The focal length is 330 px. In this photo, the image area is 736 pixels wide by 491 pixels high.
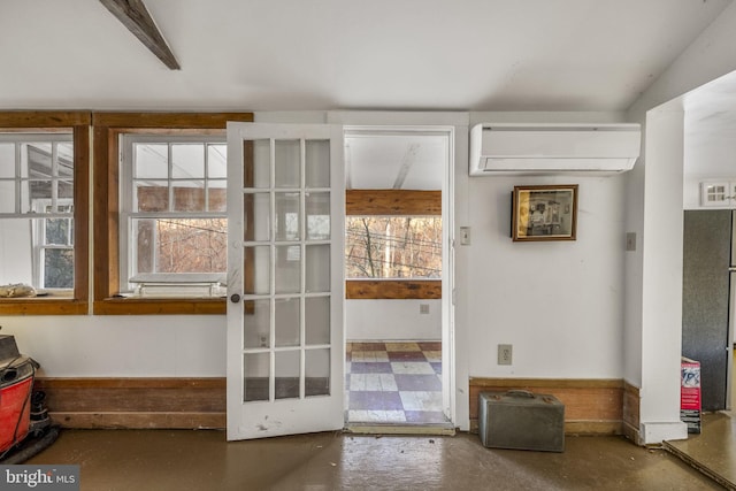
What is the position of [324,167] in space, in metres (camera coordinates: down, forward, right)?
(-0.52, 2.24, -0.29)

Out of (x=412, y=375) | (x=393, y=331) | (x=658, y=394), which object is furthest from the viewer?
(x=393, y=331)

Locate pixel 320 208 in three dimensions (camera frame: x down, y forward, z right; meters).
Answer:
(-0.25, 2.24, -0.32)

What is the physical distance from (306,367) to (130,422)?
1.25 m

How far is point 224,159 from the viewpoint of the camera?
100.0 inches

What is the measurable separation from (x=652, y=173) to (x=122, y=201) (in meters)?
3.50

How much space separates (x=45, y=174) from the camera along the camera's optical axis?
2.41 meters

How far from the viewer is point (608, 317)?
89.3 inches

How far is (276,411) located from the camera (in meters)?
2.17

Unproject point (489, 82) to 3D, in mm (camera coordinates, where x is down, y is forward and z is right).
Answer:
(-991, 2033, 736)

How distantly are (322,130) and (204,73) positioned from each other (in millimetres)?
757

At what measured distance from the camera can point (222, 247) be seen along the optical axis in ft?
8.06

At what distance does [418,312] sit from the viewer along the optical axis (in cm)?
439

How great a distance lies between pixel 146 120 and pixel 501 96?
234cm

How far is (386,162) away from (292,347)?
7.26 feet

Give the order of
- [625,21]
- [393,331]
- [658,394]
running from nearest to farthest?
[625,21] < [658,394] < [393,331]

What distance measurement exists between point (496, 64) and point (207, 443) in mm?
2878

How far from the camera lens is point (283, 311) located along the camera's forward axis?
2.24 meters

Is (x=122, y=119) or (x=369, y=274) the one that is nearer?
(x=122, y=119)

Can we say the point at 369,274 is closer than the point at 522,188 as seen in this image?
No

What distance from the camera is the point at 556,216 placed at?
87.0 inches

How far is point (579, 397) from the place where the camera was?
2.27m

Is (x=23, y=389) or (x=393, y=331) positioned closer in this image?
(x=23, y=389)
